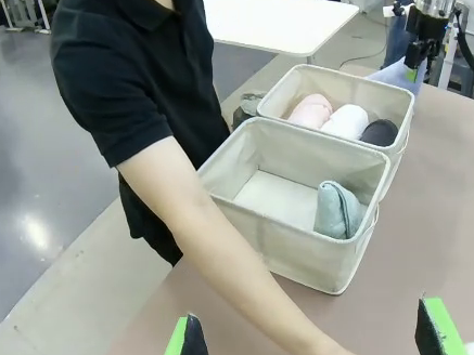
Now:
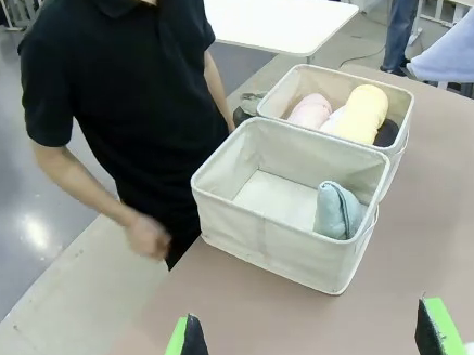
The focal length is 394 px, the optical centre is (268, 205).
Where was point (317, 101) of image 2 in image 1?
[317, 101]
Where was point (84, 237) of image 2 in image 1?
[84, 237]
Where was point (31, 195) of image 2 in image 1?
[31, 195]
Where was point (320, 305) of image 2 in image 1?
[320, 305]
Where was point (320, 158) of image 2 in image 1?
[320, 158]
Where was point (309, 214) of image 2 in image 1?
[310, 214]
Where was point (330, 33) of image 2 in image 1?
[330, 33]
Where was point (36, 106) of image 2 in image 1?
moved
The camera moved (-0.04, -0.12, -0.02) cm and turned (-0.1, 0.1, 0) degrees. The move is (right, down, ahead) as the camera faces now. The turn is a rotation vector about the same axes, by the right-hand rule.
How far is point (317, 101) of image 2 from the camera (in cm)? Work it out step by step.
Same point in image 1: (317, 101)
Lens distortion: small
Without the rotation = (317, 101) rotated by (0.1, -0.1, 0) degrees = (316, 100)
Shift in x = 316 - 317 = -1 px, too small to triangulate
Depth by eye ≈ 87.1 cm
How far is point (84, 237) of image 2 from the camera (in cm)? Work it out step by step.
Same point in image 1: (84, 237)
Lens distortion: too large to triangulate
Depth by eye ≈ 181.8 cm
